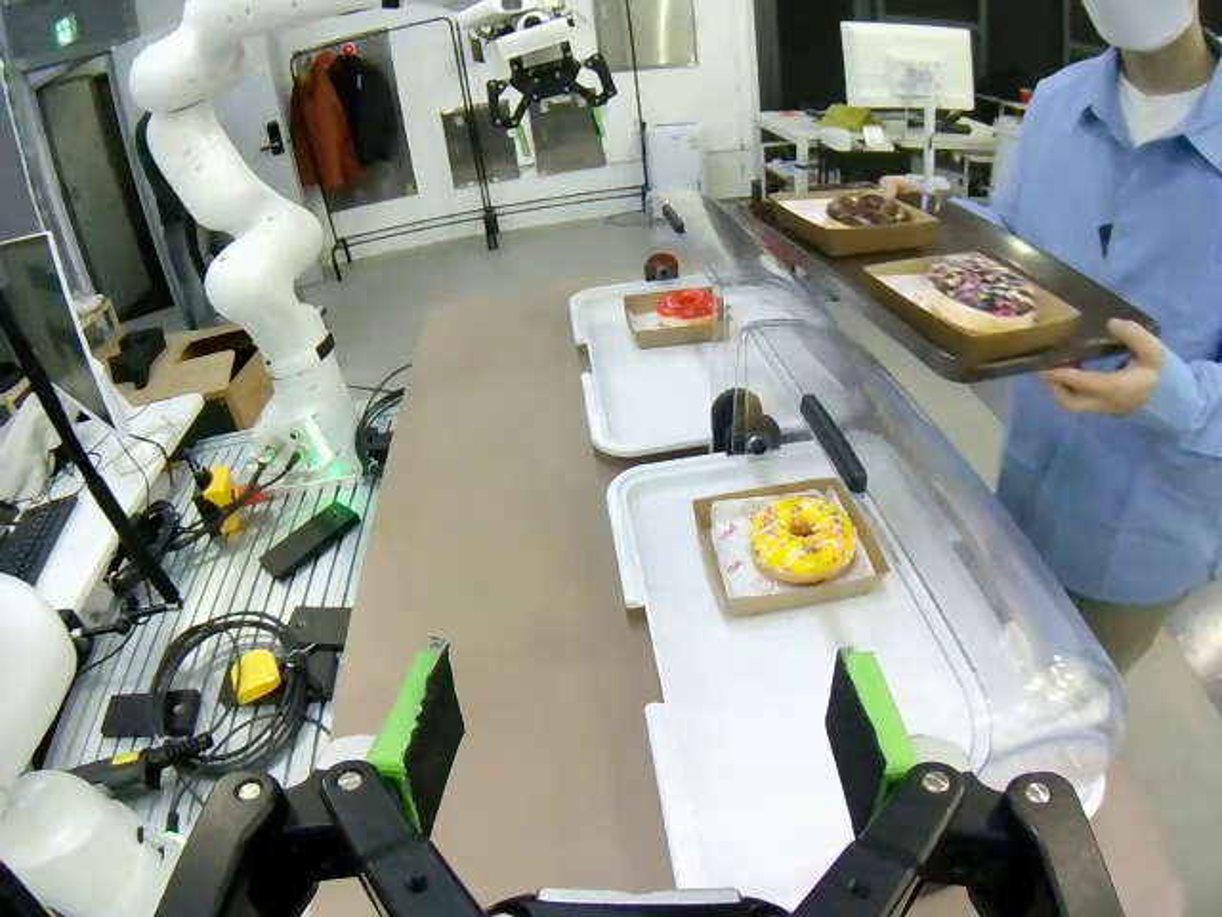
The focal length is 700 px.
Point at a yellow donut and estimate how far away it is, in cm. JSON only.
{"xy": [804, 539], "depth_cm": 57.5}
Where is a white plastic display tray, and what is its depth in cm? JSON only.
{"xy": [646, 396], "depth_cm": 83.8}
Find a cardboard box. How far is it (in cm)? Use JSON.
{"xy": [833, 591], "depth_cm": 54.7}
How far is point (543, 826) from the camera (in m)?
0.437
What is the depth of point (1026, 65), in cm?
346.0
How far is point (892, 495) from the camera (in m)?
0.386
